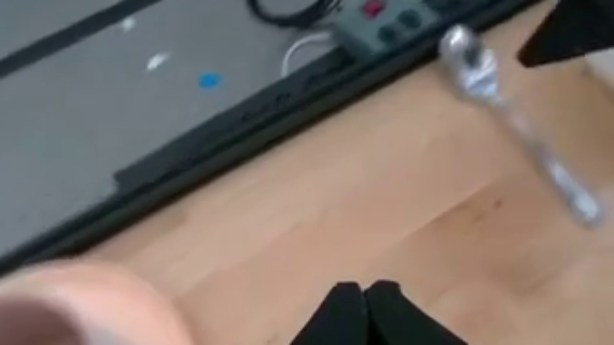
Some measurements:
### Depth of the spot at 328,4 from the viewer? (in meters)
1.635 m

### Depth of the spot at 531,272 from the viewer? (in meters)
0.384 m

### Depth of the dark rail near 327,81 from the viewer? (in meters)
0.453 m

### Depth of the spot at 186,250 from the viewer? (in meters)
0.409 m

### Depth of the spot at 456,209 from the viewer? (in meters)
0.411 m

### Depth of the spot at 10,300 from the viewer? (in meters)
0.309 m

